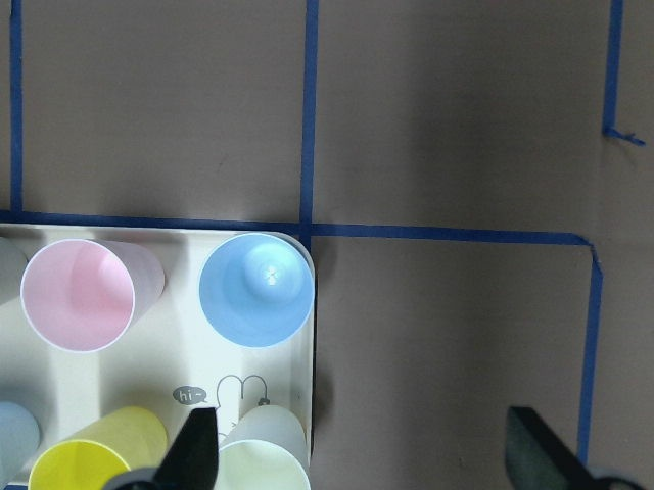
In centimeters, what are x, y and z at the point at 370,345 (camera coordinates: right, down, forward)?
(3.4, 8.2, 39.5)

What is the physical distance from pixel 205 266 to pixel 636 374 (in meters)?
0.359

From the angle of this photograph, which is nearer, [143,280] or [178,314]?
[143,280]

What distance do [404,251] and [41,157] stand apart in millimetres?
306

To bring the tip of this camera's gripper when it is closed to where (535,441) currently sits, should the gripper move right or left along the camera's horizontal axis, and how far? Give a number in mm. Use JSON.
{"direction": "right", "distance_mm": 42}

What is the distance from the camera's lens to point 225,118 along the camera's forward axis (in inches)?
15.00

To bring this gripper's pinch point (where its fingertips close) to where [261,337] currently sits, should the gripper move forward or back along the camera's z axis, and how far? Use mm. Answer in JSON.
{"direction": "forward", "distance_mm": 167}

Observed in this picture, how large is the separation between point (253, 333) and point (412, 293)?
13.7 centimetres

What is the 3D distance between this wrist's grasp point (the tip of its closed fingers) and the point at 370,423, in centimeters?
25.8

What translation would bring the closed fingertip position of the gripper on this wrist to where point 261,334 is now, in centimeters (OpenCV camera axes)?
(-6.0, 0.4, 17.0)

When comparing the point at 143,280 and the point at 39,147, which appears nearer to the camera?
the point at 143,280

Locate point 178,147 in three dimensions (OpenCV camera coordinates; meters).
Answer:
(-0.122, -0.081, 0.383)

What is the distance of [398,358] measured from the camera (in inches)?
15.58

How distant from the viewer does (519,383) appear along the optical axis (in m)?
0.395

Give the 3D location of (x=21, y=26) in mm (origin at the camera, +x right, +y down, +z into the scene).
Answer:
(-246, -177, 377)

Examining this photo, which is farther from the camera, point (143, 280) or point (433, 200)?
point (433, 200)

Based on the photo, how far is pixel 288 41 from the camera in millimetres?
375

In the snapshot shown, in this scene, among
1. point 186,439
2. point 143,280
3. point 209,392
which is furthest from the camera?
point 209,392

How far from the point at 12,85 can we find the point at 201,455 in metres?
0.387

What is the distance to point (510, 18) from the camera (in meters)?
0.371

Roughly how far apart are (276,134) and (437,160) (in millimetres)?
132

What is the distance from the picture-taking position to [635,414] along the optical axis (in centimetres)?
39.6

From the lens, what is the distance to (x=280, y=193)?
38.6 cm

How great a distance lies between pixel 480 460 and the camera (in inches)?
15.80

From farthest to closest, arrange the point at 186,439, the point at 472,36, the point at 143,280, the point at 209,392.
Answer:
1. the point at 209,392
2. the point at 472,36
3. the point at 143,280
4. the point at 186,439

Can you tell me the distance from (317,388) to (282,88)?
0.248 metres

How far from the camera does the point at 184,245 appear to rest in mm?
388
